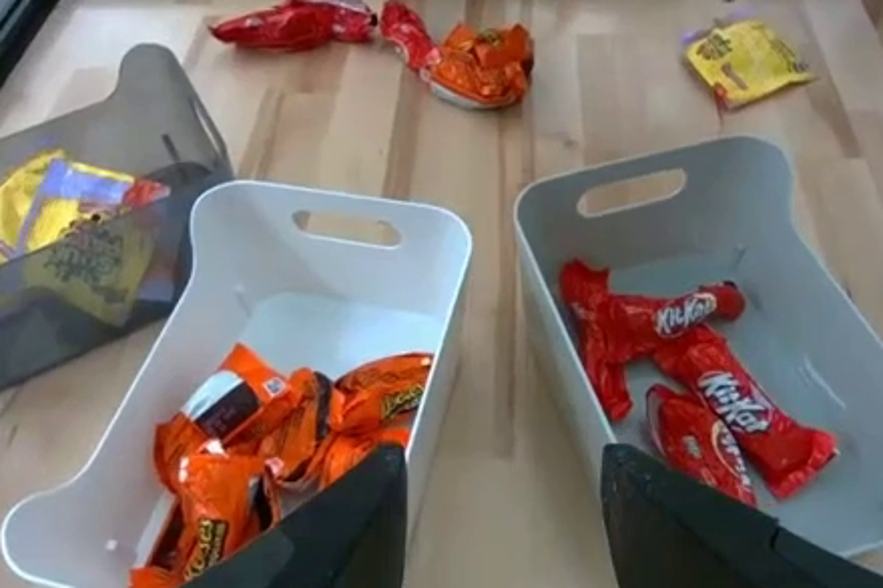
fingertips to the red candy wrapper seen at <693, 440>: 21.5 centimetres
